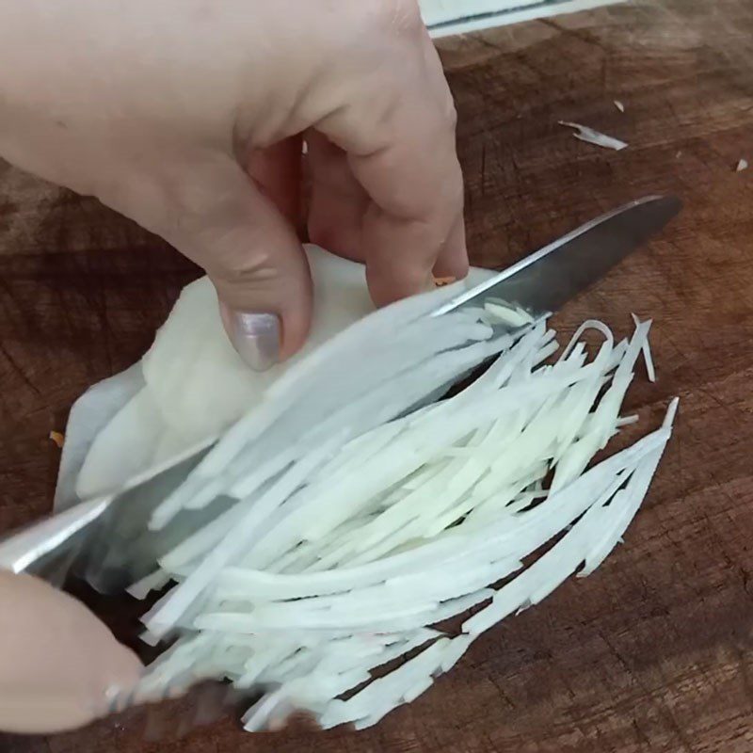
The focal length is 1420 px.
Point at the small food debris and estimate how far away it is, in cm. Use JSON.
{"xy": [595, 136], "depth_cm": 36.7}
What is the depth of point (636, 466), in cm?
31.9
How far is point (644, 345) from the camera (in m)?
0.33
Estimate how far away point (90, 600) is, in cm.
28.9
